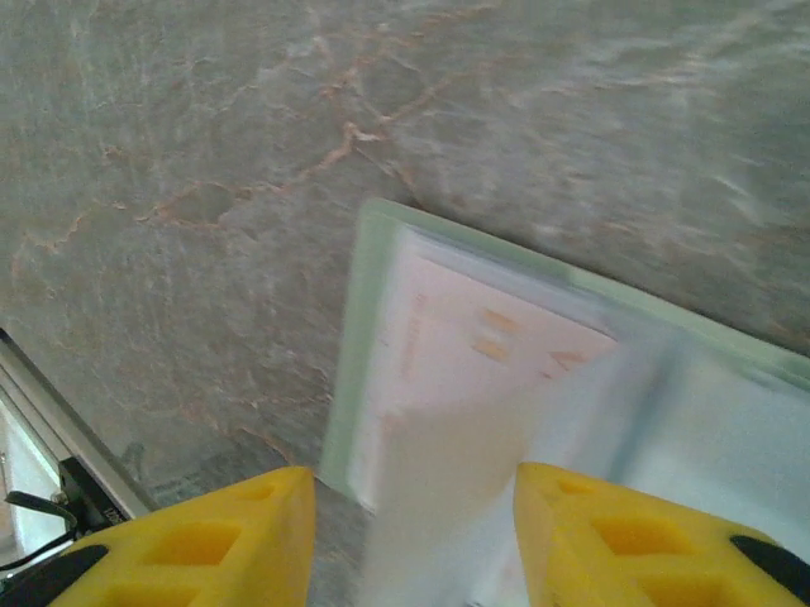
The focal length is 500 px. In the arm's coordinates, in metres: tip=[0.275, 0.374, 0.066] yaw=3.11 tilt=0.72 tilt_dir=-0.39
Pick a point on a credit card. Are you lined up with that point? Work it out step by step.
Credit card: at (468, 419)
Spot straight below the gripper: (511, 414)
Gap right in the picture ≈ -0.012 m
Gap up in the picture ≈ -0.004 m
Picture right, in the arm's axes = (cos(yaw), sin(yaw)) = (cos(3.11), sin(3.11)) = (-1.000, 0.032)
Picture up, in the arm's axes = (-sin(yaw), cos(yaw)) = (-0.032, -1.000)
Move = gap right × picture right + gap up × picture up = -0.012 × (-1.000, 0.032) + (-0.004) × (-0.032, -1.000) = (0.012, 0.004) m
New position = tip + move = (0.275, 0.374) + (0.012, 0.004) = (0.287, 0.378) m
Length of the move = √(0.012² + 0.004²) = 0.013 m
Lined up (within 0.02 m)? 0.013 < 0.02, so yes
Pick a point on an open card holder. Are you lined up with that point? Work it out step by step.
Open card holder: at (357, 329)
Spot straight below the gripper: (511, 414)
Gap right in the picture ≈ -0.059 m
Gap up in the picture ≈ 0.010 m
Picture right, in the arm's axes = (cos(yaw), sin(yaw)) = (cos(3.11), sin(3.11)) = (-1.000, 0.032)
Picture up, in the arm's axes = (-sin(yaw), cos(yaw)) = (-0.032, -1.000)
Move = gap right × picture right + gap up × picture up = -0.059 × (-1.000, 0.032) + 0.010 × (-0.032, -1.000) = (0.059, -0.012) m
New position = tip + move = (0.275, 0.374) + (0.059, -0.012) = (0.334, 0.362) m
Length of the move = √(0.059² + (-0.012)²) = 0.060 m
Lined up (within 0.02 m)? 0.060 ≥ 0.02, so no
